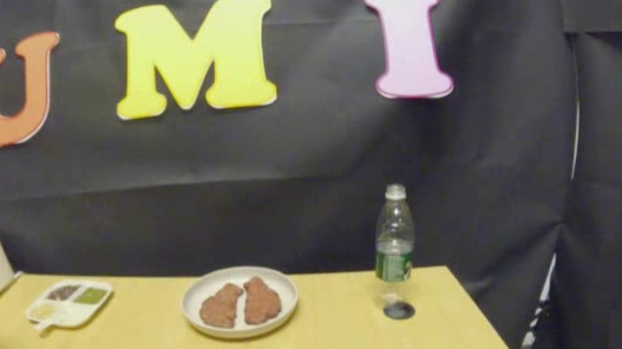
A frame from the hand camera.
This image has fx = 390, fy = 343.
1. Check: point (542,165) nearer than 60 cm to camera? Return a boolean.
False
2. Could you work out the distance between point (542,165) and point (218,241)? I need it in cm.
Approx. 81.7 cm.
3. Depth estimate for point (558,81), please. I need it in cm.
Approx. 79.9 cm.
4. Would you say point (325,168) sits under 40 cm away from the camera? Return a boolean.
False
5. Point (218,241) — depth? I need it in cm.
Approx. 81.6 cm.
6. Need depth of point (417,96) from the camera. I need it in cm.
Approx. 80.4 cm.
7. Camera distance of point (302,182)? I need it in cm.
Approx. 81.5 cm.
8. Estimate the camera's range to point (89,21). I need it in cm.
Approx. 73.3 cm.
